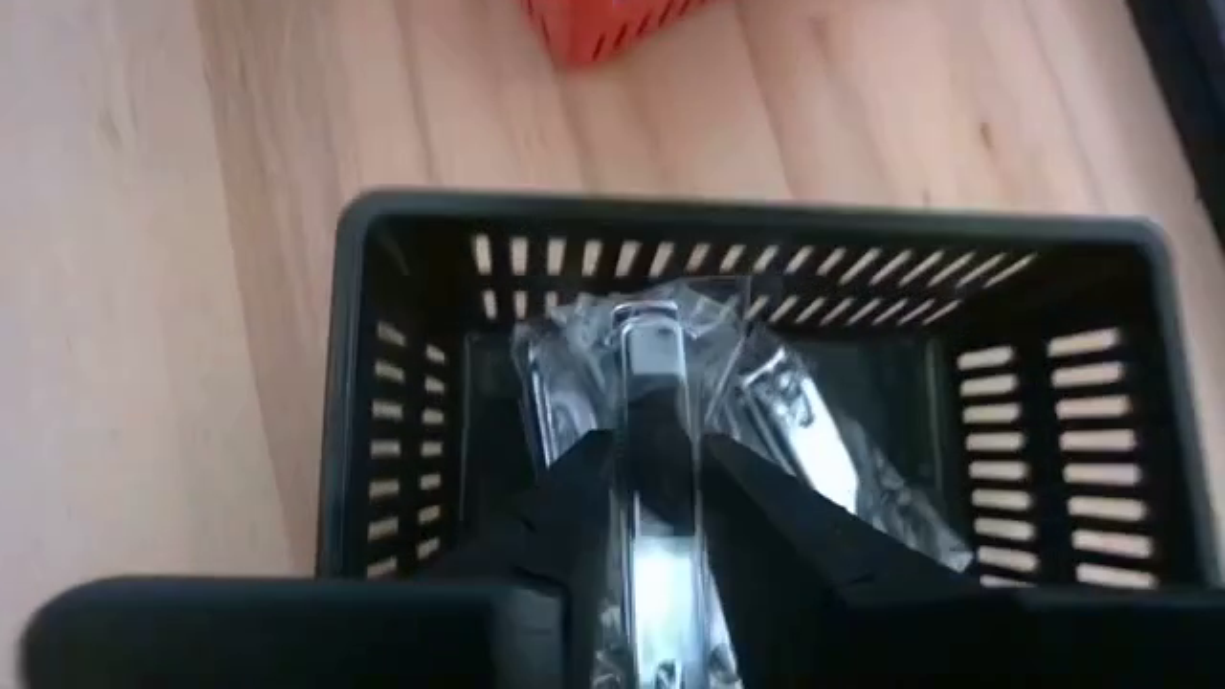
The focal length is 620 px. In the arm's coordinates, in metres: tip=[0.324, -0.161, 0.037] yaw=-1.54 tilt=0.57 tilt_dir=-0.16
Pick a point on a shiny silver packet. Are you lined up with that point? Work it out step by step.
Shiny silver packet: pixel (651, 414)
Spot straight below the gripper: (667, 454)
Gap right in the picture ≈ -0.003 m
Gap up in the picture ≈ 0.007 m
Picture right, in the arm's axes = (cos(yaw), sin(yaw)) = (cos(-1.54), sin(-1.54)) = (0.031, -1.000)
Picture up, in the arm's axes = (-sin(yaw), cos(yaw)) = (1.000, 0.031)
Move = gap right × picture right + gap up × picture up = -0.003 × (0.031, -1.000) + 0.007 × (1.000, 0.031) = (0.007, 0.003) m
New position = tip + move = (0.324, -0.161) + (0.007, 0.003) = (0.331, -0.158) m
Distance to move = √(0.007² + 0.003²) = 0.008 m
Lined up (within 0.02 m)? 0.008 < 0.02, so yes
